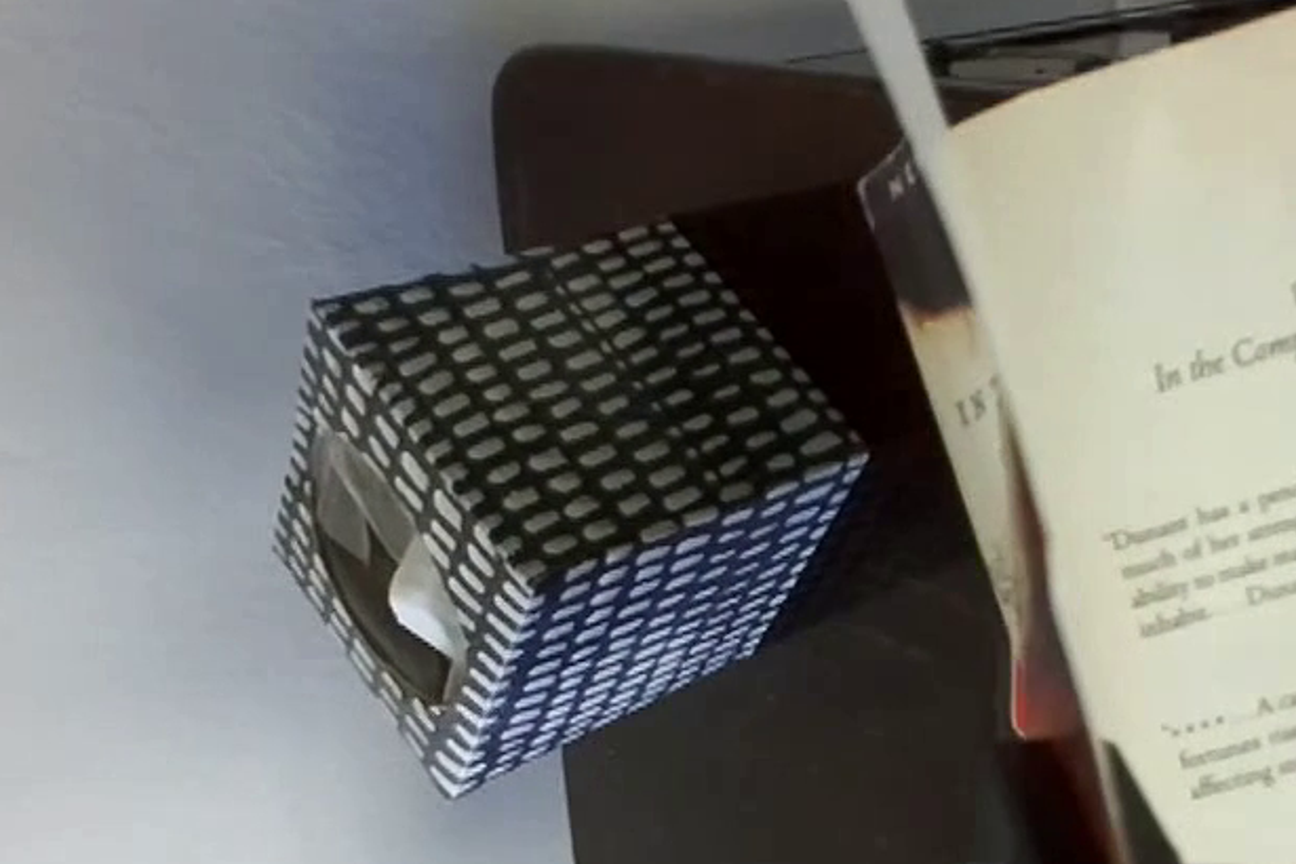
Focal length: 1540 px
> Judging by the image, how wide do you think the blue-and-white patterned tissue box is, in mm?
172
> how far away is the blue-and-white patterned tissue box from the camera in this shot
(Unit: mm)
428
